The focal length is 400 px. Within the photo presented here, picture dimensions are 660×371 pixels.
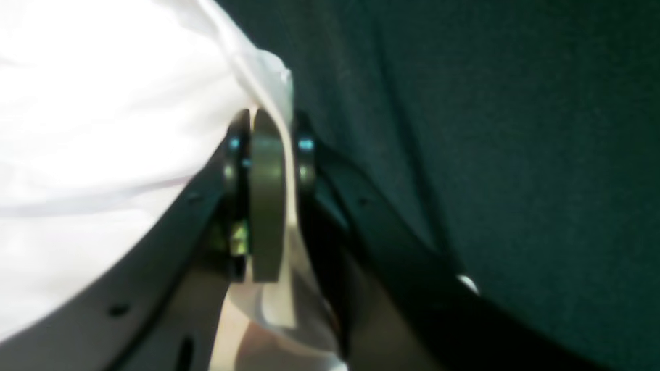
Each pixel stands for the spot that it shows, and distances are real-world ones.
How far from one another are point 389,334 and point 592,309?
131 millimetres

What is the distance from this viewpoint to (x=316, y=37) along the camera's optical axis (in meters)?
0.167

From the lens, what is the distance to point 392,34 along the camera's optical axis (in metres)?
0.165

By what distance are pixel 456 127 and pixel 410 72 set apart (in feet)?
0.094

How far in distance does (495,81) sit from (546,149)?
0.032 meters

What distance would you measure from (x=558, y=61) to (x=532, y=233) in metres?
0.066

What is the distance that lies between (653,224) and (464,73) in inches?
3.40

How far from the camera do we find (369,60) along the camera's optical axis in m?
0.164

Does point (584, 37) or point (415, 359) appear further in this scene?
point (584, 37)

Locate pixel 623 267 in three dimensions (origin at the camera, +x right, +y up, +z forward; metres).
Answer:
(0.105, -0.029, 0.160)

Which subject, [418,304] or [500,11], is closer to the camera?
[418,304]

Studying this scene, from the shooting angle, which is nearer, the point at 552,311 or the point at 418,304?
the point at 418,304

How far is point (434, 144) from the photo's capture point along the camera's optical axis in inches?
6.41

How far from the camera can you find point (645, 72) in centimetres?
16.1

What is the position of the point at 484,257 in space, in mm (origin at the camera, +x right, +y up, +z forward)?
(58, -27, 162)

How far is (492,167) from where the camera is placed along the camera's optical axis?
6.37 inches

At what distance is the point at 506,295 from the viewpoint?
0.161m

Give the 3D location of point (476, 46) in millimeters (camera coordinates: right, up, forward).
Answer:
(57, 55, 164)

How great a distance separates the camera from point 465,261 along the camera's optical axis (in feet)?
0.532

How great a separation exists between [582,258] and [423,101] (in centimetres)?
8.2

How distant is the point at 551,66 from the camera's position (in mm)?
162
